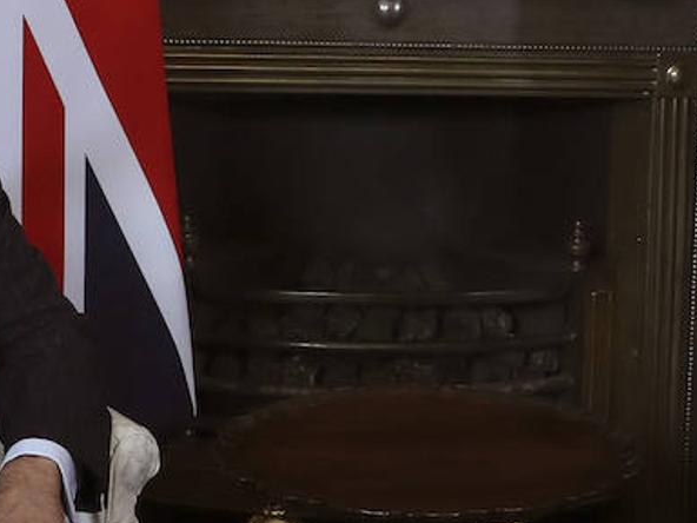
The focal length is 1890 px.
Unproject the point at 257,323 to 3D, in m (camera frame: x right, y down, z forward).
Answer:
(-0.15, 0.10, 3.16)

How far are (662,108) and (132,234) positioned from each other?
2.93 ft

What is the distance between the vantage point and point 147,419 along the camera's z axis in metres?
2.74

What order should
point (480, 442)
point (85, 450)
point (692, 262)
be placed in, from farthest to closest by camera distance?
point (692, 262) → point (480, 442) → point (85, 450)

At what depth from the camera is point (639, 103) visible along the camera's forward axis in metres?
3.04

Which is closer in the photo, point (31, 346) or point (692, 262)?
point (31, 346)

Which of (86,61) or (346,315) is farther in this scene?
(346,315)

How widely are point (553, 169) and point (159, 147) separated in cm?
89

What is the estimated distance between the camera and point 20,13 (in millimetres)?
2590

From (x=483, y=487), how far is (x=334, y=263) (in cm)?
115

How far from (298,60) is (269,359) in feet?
1.73

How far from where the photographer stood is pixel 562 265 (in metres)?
3.22

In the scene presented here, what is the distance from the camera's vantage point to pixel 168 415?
9.01 ft

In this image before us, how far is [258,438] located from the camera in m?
2.39

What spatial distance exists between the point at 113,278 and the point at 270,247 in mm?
685

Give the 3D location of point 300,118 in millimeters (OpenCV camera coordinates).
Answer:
(-84, -253, 3345)

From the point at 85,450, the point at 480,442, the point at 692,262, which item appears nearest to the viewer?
the point at 85,450

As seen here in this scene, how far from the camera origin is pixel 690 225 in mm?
3026

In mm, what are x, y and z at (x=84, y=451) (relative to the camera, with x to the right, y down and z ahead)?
(-275, 198, 1972)

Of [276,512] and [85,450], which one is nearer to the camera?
[85,450]

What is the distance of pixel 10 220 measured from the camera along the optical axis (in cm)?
210

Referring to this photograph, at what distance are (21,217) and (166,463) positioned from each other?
62 centimetres

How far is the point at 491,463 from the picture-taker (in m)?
2.30
